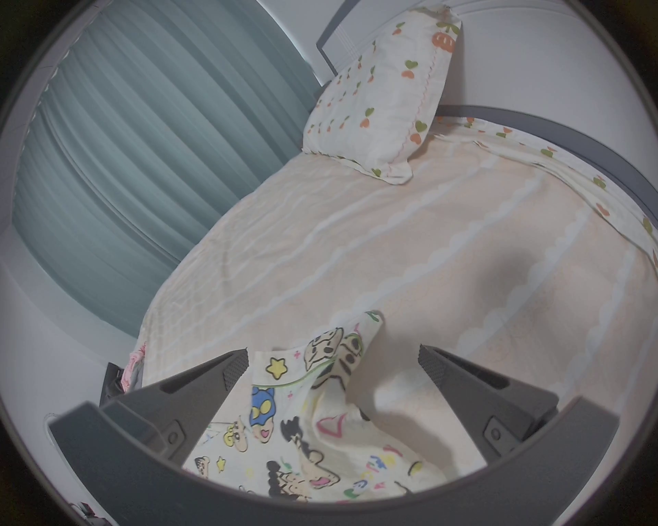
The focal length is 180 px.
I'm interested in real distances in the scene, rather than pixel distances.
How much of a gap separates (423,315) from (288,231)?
0.932 ft

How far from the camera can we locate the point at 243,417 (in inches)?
5.65

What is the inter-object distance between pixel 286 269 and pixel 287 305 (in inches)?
2.63

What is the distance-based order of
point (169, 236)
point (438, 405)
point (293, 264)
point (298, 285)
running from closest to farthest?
point (438, 405) < point (298, 285) < point (293, 264) < point (169, 236)

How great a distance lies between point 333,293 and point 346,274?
1.01 inches

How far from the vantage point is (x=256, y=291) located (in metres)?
0.280

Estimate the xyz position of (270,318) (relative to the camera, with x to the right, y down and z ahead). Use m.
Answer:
(-0.077, 0.073, 0.223)

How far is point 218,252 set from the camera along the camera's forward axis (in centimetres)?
54.6

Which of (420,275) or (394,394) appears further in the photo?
(420,275)

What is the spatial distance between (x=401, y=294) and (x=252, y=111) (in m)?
1.335

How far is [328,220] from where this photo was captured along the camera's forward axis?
0.287m

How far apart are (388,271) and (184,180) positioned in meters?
1.412

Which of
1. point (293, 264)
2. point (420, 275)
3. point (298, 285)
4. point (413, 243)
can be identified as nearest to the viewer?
point (420, 275)

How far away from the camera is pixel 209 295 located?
38.1 centimetres

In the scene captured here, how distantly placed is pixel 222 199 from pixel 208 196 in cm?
10.5

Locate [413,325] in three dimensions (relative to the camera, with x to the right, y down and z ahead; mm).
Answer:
(68, 50, 131)

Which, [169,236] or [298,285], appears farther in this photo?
[169,236]

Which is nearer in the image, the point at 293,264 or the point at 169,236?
the point at 293,264

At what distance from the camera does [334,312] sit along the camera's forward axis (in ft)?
0.573

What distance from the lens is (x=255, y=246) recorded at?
38.8cm

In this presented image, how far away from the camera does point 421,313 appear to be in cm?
13.4

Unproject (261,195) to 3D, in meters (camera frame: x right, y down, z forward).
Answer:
(-0.276, -0.280, 0.679)

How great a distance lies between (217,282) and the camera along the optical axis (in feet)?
1.298
